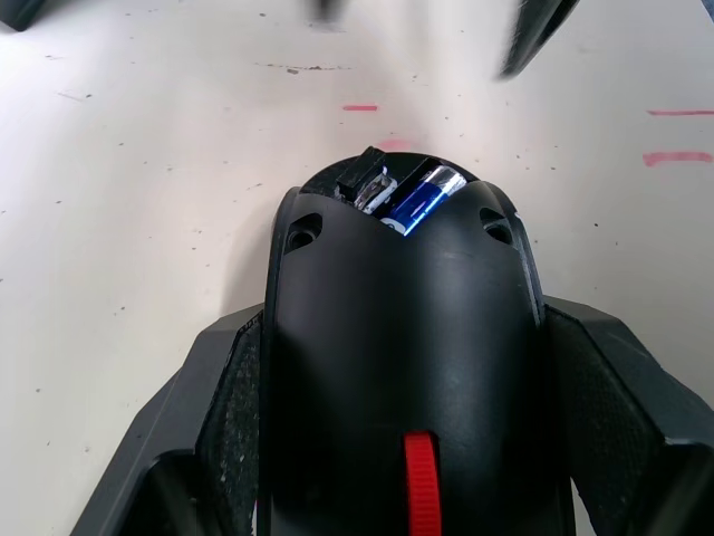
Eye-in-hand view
1. Depth of the receiver at (370, 185) from the viewer? Write numbers in words.
four inches
2. is the blue battery at (424, 200) closer than 9 inches to the camera
True or false?
true
3. Can you estimate how far the spot at pixel (337, 379) is from the blue battery at (424, 200)? Write numbers in words.
two inches
4. From the camera, how far is the spot at pixel (337, 379)? Write numbers in words.
three inches
5. Quick one: the spot at pixel (375, 432) or the spot at pixel (393, 176), which is farther out from the camera?
the spot at pixel (393, 176)
